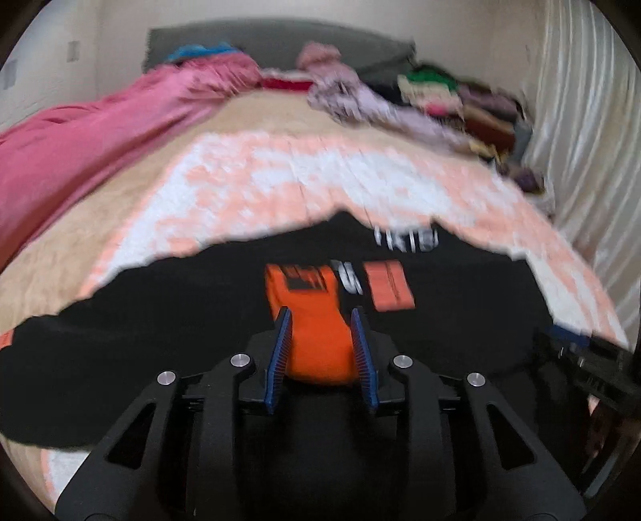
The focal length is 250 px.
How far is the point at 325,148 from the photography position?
0.492 m

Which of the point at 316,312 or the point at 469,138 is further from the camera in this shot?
the point at 469,138

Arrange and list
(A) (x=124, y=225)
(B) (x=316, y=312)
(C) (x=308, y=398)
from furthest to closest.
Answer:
(A) (x=124, y=225), (B) (x=316, y=312), (C) (x=308, y=398)

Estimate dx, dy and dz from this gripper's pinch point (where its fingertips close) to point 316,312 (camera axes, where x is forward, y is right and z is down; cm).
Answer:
(3.2, -0.2, 0.4)

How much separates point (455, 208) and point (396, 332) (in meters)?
0.313

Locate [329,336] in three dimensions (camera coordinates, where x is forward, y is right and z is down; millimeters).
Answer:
(147, 6, 50)

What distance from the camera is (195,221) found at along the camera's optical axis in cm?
25.8

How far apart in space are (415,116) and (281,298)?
123.8 cm

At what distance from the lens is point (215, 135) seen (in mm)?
509

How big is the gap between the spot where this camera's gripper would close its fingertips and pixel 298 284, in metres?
0.052

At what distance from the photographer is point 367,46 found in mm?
1385

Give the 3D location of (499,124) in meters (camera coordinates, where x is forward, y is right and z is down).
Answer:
(1.283, 1.342, -0.972)

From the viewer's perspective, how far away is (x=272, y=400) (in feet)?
0.209

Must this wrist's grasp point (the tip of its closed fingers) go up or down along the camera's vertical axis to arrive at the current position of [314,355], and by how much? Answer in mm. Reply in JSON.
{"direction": "down", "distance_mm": 24}

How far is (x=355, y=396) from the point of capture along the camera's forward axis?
13.8 cm

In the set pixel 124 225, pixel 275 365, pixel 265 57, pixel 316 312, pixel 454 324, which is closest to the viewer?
pixel 275 365

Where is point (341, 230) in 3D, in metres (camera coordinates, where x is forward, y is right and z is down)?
(0.248, 0.022, -0.025)

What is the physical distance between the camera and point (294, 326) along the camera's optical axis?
15.0cm

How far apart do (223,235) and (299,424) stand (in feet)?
0.644

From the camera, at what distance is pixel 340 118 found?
75.0 centimetres

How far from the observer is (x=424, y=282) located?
8.86 inches

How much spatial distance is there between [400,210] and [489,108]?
5.876 ft

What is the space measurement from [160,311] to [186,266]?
0.163 feet

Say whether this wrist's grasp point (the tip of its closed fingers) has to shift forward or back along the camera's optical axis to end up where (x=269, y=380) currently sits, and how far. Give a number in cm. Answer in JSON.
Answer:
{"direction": "back", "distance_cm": 6.0}

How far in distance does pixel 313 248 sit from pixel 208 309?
0.354ft

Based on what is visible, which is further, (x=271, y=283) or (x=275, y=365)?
(x=271, y=283)

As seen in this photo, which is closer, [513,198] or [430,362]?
[430,362]
